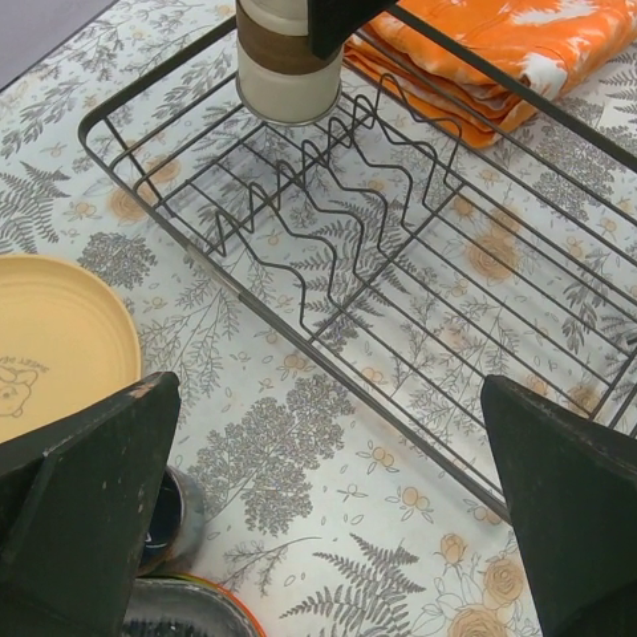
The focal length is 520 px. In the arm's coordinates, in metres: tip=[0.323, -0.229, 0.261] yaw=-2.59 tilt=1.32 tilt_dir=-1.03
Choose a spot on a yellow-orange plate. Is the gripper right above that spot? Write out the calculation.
Yellow-orange plate: pixel (28, 339)
Spot straight below the gripper: (309, 492)
Error right in the picture: about -0.216 m
Error up in the picture: about 0.105 m
Picture right, in the arm's axes = (cos(yaw), sin(yaw)) = (cos(-2.59), sin(-2.59)) = (-0.852, -0.524)
Picture up, in the arm's axes = (-sin(yaw), cos(yaw)) = (0.524, -0.852)
Move = error right * picture right + error up * picture up = -0.216 * (-0.852, -0.524) + 0.105 * (0.524, -0.852) = (0.239, 0.024) m
Target = tip + move = (0.323, -0.229) + (0.239, 0.024) = (0.562, -0.205) m
Distance to move = sqrt(0.239^2 + 0.024^2) = 0.240 m
Lined up (within 0.02 m)? 0.240 >= 0.02, so no
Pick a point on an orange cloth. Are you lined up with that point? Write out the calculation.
Orange cloth: pixel (547, 43)
Spot straight below the gripper: (309, 492)
Error right in the picture: about 0.191 m
Error up in the picture: about 0.362 m
Picture right, in the arm's axes = (cos(yaw), sin(yaw)) = (cos(-2.59), sin(-2.59)) = (-0.852, -0.524)
Picture up, in the arm's axes = (-sin(yaw), cos(yaw)) = (0.524, -0.852)
Move = error right * picture right + error up * picture up = 0.191 * (-0.852, -0.524) + 0.362 * (0.524, -0.852) = (0.027, -0.409) m
Target = tip + move = (0.323, -0.229) + (0.027, -0.409) = (0.350, -0.638) m
Distance to move = sqrt(0.027^2 + (-0.409)^2) = 0.410 m
Lined up (within 0.02 m)? 0.410 >= 0.02, so no
